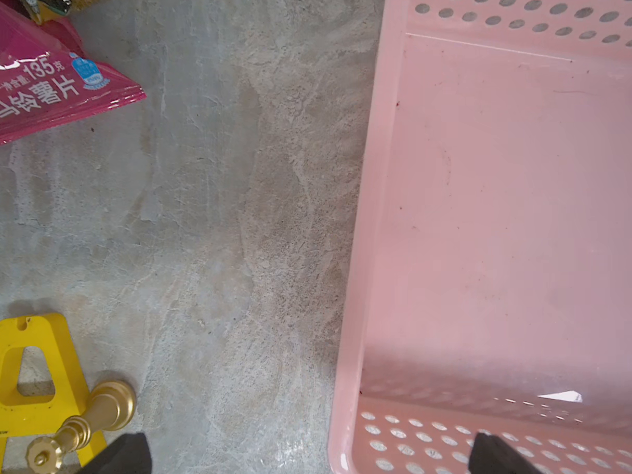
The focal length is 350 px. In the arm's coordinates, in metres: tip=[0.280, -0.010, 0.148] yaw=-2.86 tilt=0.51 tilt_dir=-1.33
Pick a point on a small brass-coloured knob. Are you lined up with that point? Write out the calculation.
Small brass-coloured knob: at (86, 427)
Spot straight below the gripper: (308, 335)
Error right in the image ≈ -0.125 m
Error up in the image ≈ -0.039 m
Image right, in the arm's axes = (cos(yaw), sin(yaw)) = (cos(-2.86), sin(-2.86)) = (-0.961, -0.278)
Image up, in the arm's axes = (-sin(yaw), cos(yaw)) = (0.278, -0.961)
Move = error right × image right + error up × image up = -0.125 × (-0.961, -0.278) + (-0.039) × (0.278, -0.961) = (0.109, 0.072) m
Goal = tip + move = (0.280, -0.010) + (0.109, 0.072) = (0.389, 0.062) m
Length of the move = √(0.109² + 0.072²) = 0.131 m
Lined up (within 0.02 m)? 0.131 ≥ 0.02, so no
